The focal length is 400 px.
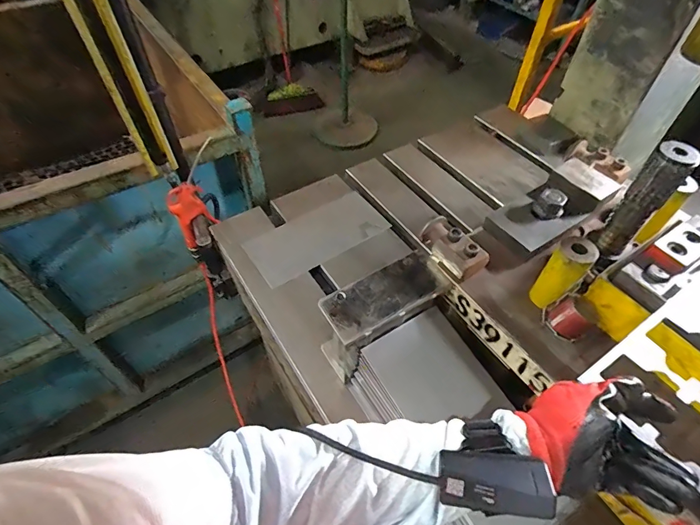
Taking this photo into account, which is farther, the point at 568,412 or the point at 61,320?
the point at 61,320

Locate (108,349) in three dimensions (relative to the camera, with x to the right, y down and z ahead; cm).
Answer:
(-74.1, 26.6, 123.9)

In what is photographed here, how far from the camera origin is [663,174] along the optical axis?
42.0 cm

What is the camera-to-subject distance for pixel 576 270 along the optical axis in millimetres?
441

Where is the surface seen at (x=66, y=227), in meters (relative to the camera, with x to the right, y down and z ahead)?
(-0.623, -0.078, 0.891)

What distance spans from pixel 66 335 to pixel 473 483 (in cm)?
117.2

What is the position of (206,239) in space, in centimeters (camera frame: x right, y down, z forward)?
(-26.8, -4.2, 75.7)

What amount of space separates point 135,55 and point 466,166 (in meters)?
0.711

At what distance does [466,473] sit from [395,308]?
0.250 m

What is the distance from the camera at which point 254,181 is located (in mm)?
1063

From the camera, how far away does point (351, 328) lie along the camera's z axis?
1.593 feet

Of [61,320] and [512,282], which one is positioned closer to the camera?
[512,282]

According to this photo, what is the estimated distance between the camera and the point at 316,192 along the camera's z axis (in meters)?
0.826

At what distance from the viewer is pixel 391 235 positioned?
0.773 meters

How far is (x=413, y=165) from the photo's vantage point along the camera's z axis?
896 mm

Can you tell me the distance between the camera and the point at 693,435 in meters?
0.414

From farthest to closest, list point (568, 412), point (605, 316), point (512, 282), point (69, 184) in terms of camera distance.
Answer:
1. point (69, 184)
2. point (512, 282)
3. point (605, 316)
4. point (568, 412)

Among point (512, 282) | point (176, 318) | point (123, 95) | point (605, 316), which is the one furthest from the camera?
point (176, 318)

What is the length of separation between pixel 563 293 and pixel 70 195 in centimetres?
91.9

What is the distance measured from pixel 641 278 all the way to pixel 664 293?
25 mm

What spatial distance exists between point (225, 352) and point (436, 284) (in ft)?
4.161

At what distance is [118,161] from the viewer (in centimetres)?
83.7

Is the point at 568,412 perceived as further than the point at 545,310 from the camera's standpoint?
No
